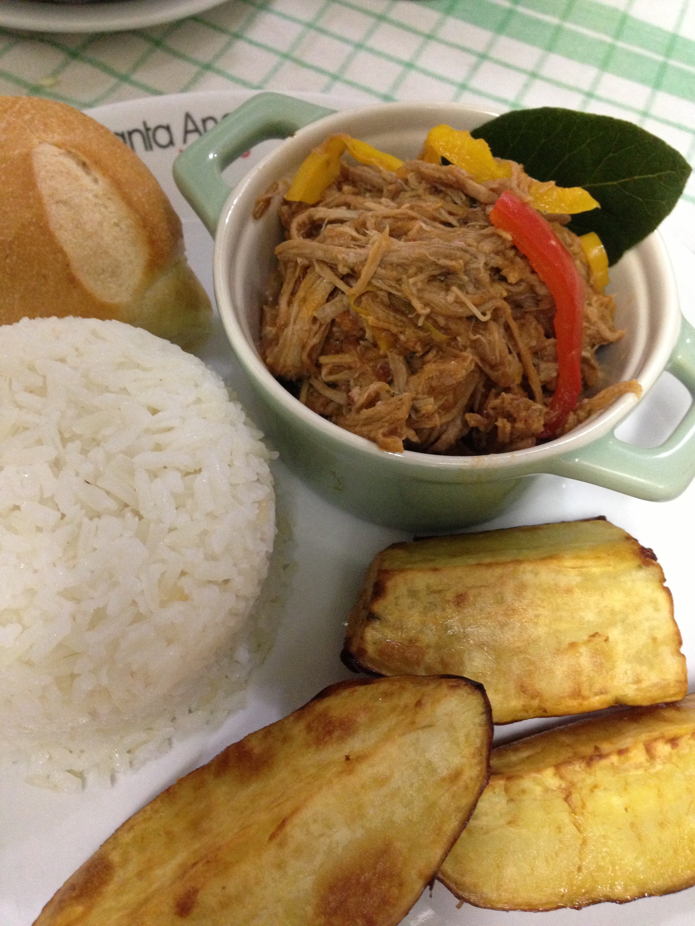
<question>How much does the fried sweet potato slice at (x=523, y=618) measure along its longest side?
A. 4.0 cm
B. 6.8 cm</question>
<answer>B</answer>
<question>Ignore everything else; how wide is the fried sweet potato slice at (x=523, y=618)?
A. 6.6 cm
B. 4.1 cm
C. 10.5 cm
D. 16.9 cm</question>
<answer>B</answer>
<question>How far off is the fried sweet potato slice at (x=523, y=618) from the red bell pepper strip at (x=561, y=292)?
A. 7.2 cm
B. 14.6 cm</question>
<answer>A</answer>
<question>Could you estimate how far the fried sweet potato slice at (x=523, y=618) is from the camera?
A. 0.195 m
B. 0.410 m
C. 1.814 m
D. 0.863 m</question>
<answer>A</answer>
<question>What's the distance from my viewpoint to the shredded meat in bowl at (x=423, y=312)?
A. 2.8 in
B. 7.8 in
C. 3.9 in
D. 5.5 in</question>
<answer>B</answer>
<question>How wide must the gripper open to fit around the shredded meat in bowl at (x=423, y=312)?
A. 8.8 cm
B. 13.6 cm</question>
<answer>A</answer>
